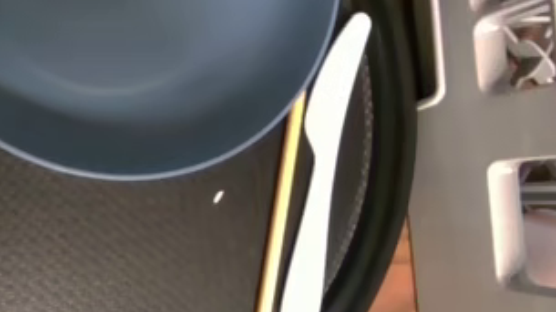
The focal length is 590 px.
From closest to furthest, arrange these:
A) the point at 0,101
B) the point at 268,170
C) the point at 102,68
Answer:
the point at 0,101 < the point at 102,68 < the point at 268,170

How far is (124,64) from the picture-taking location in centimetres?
27.9

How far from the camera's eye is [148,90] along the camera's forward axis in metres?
0.283

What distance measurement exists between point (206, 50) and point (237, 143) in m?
0.065

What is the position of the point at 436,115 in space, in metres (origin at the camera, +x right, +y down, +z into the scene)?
(0.084, -0.021, 0.337)

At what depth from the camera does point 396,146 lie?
0.339 meters

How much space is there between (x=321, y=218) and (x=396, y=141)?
0.061 metres

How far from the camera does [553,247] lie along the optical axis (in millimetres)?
333

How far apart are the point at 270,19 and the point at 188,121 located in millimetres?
66

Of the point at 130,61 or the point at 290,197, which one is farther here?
the point at 290,197

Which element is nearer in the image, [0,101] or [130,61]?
[0,101]

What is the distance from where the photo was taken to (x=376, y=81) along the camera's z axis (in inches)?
13.53

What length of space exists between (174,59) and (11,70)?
0.254 feet

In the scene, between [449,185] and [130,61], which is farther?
[449,185]

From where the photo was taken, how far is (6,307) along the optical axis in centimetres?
24.5

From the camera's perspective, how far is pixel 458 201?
1.077 feet

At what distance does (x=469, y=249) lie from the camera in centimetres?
32.4

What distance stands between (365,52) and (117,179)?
0.173 metres

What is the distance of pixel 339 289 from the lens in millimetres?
321

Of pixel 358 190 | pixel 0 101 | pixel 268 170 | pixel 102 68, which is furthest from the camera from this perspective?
pixel 358 190

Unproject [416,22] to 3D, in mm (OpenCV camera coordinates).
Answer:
(76, -74, 352)

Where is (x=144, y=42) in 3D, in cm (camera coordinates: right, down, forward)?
(-6.5, -5.5, 28.5)

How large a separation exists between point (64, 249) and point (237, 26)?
0.138 metres
